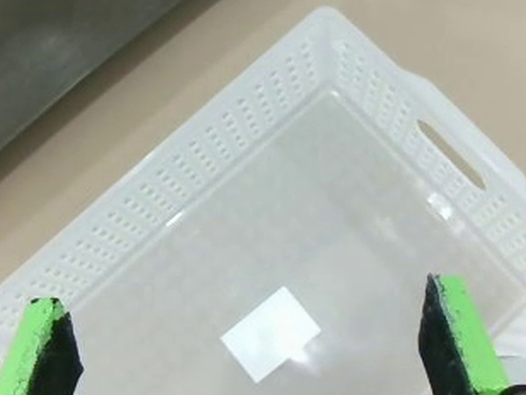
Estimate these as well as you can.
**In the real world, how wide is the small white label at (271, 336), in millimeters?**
I'd estimate 51 mm.

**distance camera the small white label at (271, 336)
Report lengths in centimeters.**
Roughly 36.3 cm from the viewpoint.

